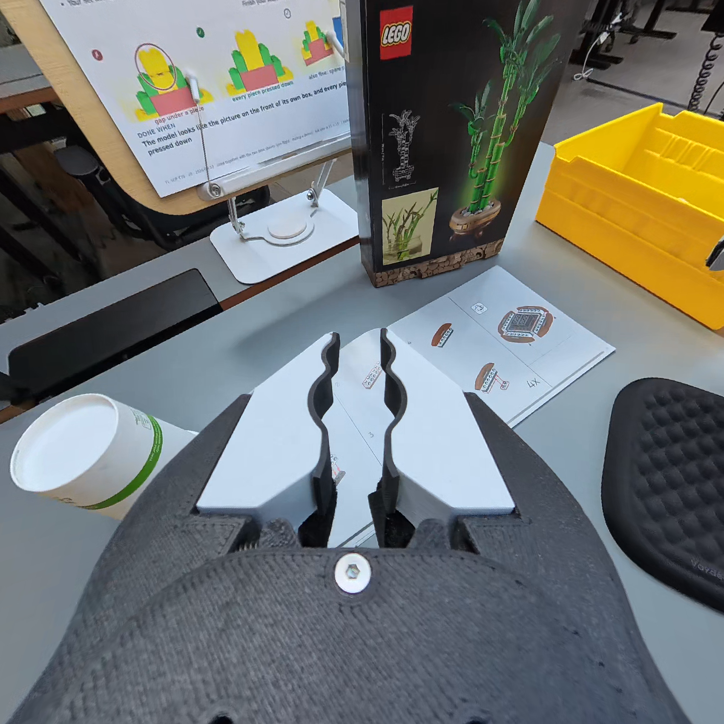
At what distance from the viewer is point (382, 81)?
241mm

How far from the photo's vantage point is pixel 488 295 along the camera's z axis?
1.302 ft

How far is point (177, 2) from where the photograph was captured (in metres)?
0.254

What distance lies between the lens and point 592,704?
1.49 inches

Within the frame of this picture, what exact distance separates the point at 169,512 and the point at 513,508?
0.235ft

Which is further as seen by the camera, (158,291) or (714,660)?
(158,291)

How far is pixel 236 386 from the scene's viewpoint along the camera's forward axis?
34.6 centimetres

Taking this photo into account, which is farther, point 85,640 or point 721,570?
point 721,570

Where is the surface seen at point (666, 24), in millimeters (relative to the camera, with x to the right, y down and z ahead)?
(3374, -3733, 3362)

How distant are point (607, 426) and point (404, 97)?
353 millimetres

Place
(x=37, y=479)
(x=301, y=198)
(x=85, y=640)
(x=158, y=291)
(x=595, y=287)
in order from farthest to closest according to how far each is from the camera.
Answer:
1. (x=301, y=198)
2. (x=158, y=291)
3. (x=595, y=287)
4. (x=37, y=479)
5. (x=85, y=640)

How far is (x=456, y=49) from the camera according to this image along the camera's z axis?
239 mm

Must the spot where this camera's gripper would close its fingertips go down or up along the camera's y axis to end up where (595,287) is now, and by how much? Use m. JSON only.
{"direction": "up", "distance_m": 0.082}

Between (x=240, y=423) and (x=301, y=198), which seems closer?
(x=240, y=423)

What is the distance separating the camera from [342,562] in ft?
0.171

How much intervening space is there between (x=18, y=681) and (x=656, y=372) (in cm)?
61.7

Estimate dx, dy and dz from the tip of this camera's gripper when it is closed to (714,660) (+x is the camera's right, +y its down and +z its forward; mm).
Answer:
(241, 218, 54)

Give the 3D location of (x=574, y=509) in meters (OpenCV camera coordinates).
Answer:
(0.044, 0.031, 0.063)

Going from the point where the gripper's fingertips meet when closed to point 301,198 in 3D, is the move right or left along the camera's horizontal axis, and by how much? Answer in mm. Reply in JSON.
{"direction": "left", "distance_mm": 108}

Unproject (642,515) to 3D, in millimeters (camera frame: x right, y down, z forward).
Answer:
(221, 121, 239)

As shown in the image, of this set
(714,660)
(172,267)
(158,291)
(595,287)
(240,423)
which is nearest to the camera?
(240,423)

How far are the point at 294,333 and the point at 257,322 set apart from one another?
5.5 centimetres

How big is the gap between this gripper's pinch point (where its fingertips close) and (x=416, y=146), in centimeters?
23.8

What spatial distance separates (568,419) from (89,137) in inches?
20.14

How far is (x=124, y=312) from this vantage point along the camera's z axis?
0.421 m

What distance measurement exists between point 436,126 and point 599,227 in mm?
272

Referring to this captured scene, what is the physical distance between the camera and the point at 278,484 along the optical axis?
0.068 meters
